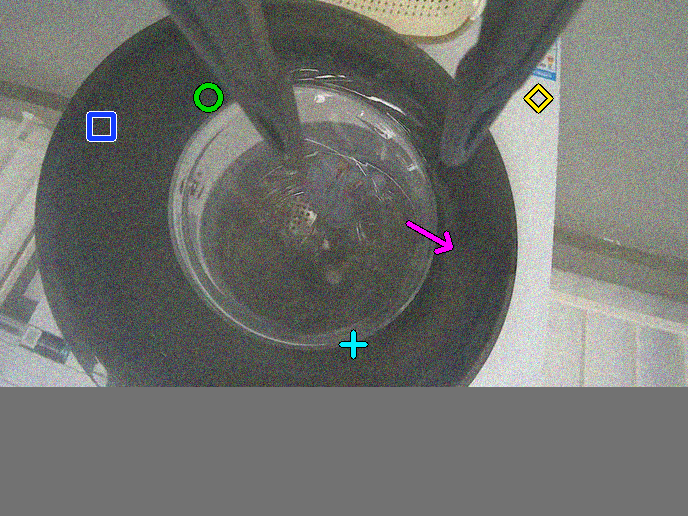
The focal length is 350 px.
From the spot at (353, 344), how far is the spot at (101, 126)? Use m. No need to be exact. 0.31 m
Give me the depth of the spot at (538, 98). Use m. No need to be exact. 0.49 m
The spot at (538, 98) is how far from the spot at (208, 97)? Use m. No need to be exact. 0.44 m
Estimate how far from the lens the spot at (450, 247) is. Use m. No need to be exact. 0.39 m
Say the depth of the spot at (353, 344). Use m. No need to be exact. 0.34 m
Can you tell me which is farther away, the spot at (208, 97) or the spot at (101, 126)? The spot at (208, 97)
